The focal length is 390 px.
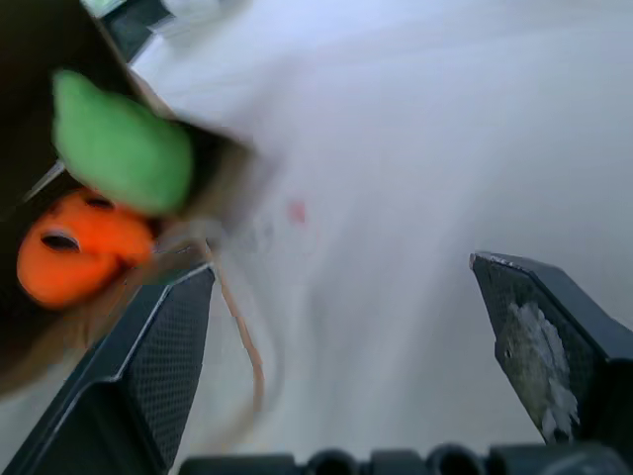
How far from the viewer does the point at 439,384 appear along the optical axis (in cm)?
12.7

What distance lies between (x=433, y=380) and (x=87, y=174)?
185 millimetres

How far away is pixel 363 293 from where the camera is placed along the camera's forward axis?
0.537 ft

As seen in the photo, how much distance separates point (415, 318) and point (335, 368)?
37 millimetres

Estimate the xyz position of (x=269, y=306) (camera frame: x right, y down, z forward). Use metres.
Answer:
(-0.020, 0.033, 0.188)

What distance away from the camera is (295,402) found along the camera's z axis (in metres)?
0.15

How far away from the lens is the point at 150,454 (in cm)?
6.6

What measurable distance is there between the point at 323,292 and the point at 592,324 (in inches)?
4.71

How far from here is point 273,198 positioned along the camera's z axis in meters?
0.23

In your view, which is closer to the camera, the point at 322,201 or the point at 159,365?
the point at 159,365

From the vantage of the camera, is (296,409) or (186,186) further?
(186,186)

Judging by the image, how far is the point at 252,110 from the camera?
12.09 inches

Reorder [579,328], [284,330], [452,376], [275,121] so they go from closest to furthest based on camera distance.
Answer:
1. [579,328]
2. [452,376]
3. [284,330]
4. [275,121]

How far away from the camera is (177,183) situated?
0.696 feet

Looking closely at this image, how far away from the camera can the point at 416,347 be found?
13.9 centimetres

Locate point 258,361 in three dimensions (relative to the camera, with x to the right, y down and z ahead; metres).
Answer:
(-0.023, 0.055, 0.173)

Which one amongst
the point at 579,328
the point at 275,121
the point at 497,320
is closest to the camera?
the point at 579,328

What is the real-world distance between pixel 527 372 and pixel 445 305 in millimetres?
64

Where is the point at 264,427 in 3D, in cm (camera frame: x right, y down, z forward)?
(-1.9, 7.5, 15.4)

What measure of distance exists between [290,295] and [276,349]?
26mm

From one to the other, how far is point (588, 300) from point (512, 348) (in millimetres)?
20

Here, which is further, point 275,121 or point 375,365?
point 275,121

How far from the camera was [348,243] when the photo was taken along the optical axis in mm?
183
